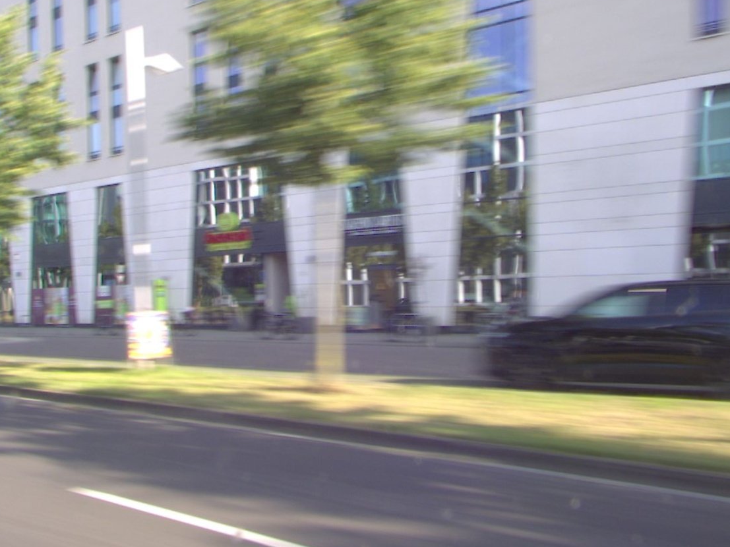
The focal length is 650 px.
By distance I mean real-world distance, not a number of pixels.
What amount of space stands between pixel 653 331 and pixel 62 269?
1244 inches

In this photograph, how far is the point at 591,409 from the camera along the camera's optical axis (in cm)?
810

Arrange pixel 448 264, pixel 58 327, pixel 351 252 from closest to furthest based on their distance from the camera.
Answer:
pixel 448 264 < pixel 351 252 < pixel 58 327

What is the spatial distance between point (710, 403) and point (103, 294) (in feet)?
96.0

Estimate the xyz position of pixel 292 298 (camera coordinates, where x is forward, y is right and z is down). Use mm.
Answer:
(25226, -2865, 964)

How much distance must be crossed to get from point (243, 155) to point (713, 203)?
14.9 metres

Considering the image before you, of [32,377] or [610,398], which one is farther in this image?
[32,377]

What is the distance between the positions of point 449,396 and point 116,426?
4513mm

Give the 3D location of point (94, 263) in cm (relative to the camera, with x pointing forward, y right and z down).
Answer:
(3226, -1372, -51)

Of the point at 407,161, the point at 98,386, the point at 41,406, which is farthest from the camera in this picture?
the point at 98,386

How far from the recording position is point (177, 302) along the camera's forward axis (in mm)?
29216

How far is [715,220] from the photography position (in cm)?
1895

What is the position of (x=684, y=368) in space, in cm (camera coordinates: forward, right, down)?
(892, 430, 124)

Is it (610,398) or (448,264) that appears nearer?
(610,398)

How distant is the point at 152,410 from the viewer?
30.3 ft

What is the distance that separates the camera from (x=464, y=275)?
2519 centimetres

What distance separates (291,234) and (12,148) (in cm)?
1368

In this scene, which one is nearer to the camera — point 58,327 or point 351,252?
point 351,252

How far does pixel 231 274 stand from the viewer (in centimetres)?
2797

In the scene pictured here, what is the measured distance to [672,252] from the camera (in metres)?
19.3

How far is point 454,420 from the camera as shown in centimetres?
761

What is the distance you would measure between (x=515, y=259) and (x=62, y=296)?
77.0 ft

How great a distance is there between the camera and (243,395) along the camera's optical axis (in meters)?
9.63
